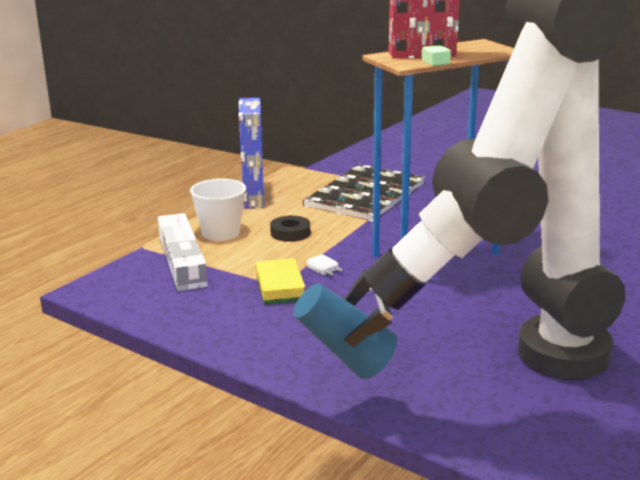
Check which of the sponge located at <279, 281> and the book located at <358, 193> is farther from the camera.
the book
Give me the range from the camera to the box located at <182, 252>. (Unit: feet)
around 4.4 ft
distance from camera to the spot at pixel <369, 245> in feet?
around 4.8 ft
quick check: the spot at pixel <227, 236> or the spot at pixel <61, 449> closer to cam?
the spot at pixel <227, 236>
